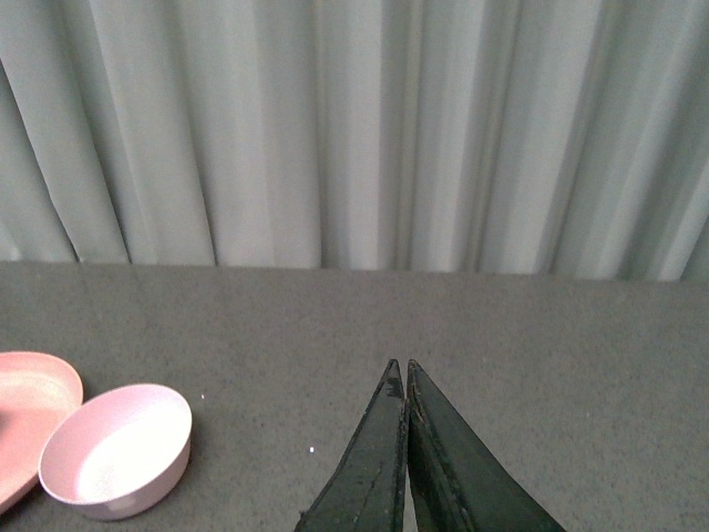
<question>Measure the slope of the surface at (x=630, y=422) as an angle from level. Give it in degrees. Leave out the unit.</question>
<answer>0</answer>
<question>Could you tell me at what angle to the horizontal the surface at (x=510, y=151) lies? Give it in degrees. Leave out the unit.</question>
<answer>89</answer>
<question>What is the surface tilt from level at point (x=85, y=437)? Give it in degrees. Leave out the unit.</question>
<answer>71</answer>
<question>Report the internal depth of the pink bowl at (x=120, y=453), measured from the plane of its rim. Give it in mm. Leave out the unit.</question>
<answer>43</answer>
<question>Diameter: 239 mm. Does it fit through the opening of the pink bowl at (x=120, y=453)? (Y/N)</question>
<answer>N</answer>
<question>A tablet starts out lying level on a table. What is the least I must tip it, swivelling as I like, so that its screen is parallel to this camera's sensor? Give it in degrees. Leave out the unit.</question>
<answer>60</answer>
